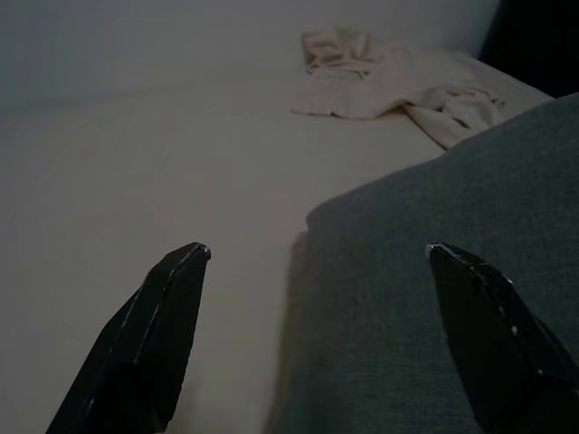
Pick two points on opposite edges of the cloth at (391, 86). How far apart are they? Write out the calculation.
Physical size ≈ 41.4 cm
Edge pixels: (307, 67), (499, 112)
Size in the image = √((499 − 307)² + (112 − 67)²) = 197 px
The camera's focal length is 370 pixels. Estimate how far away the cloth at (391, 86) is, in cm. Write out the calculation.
Distance = focal length × physical size ÷ size in the image = 370 × 41.4 ÷ 197 = 77.8 cm
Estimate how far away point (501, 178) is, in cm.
19.5
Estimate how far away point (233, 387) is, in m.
0.306
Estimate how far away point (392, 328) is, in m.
0.200
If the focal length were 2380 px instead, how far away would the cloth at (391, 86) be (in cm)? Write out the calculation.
Distance = focal length × physical size ÷ size in the image = 2380 × 41.4 ÷ 197 = 500.2 cm
